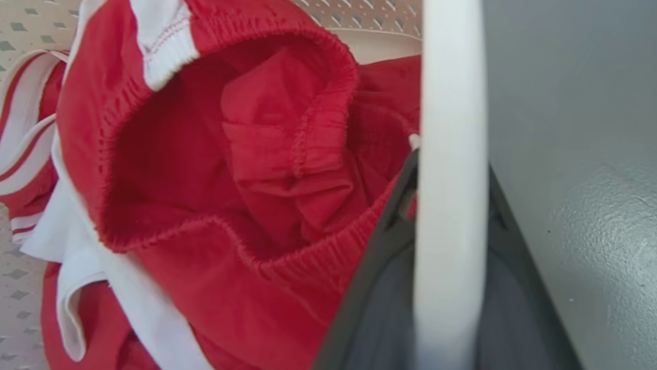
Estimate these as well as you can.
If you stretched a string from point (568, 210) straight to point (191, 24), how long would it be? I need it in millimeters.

177

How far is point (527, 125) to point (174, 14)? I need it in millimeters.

159

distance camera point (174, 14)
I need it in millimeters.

158

